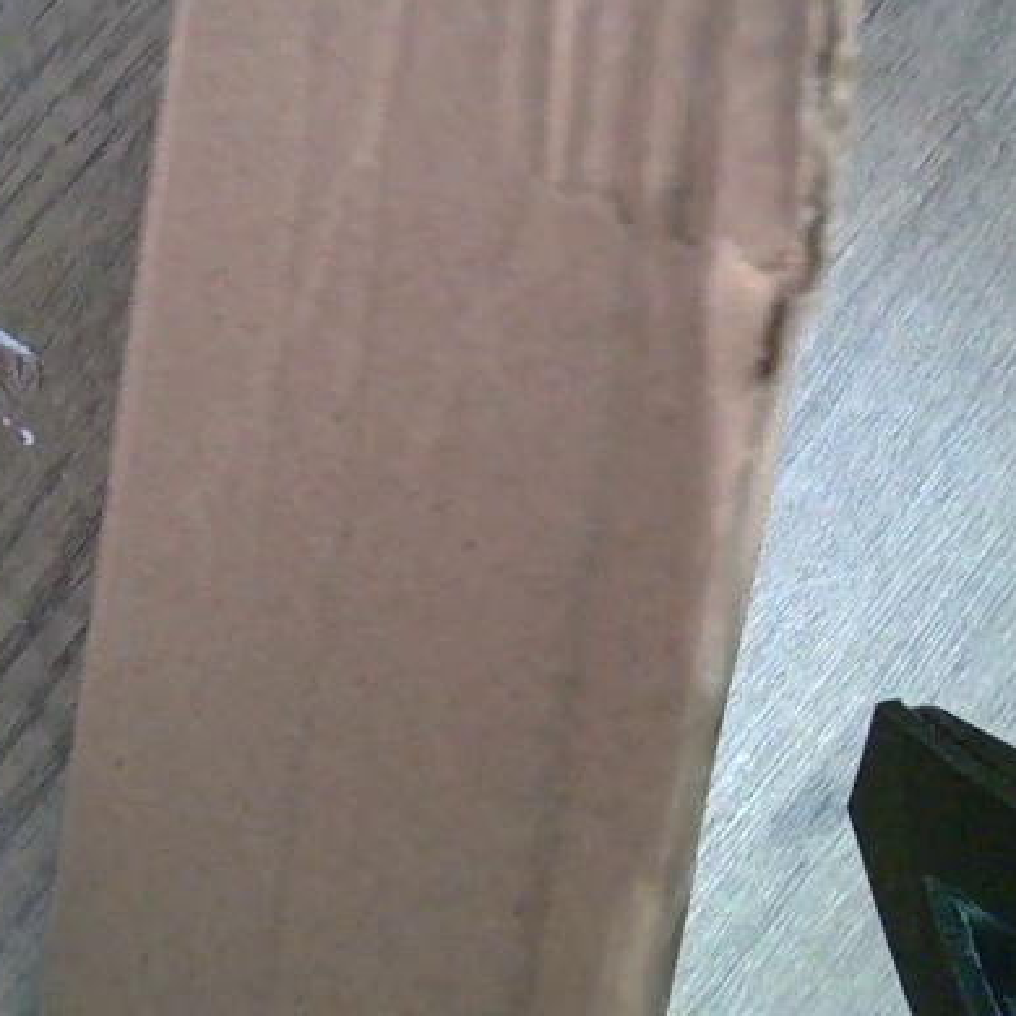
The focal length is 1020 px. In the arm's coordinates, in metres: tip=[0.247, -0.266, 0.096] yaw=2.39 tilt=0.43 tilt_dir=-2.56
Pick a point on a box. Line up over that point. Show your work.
Box: pixel (457, 418)
Going straight down, the gripper lands at: (394, 771)
Error right in the image ≈ 0.001 m
Error up in the image ≈ 0.034 m
Image right, in the arm's axes = (cos(yaw), sin(yaw)) = (cos(2.39), sin(2.39)) = (-0.731, 0.683)
Image up, in the arm's axes = (-sin(yaw), cos(yaw)) = (-0.683, -0.731)
Move = error right * image right + error up * image up = 0.001 * (-0.731, 0.683) + 0.034 * (-0.683, -0.731) = (-0.024, -0.024) m
Target = tip + move = (0.247, -0.266) + (-0.024, -0.024) = (0.223, -0.290) m
Length of the move = sqrt((-0.024)^2 + (-0.024)^2) = 0.034 m
Lined up to begin with (within 0.02 m)? 0.034 >= 0.02, so no
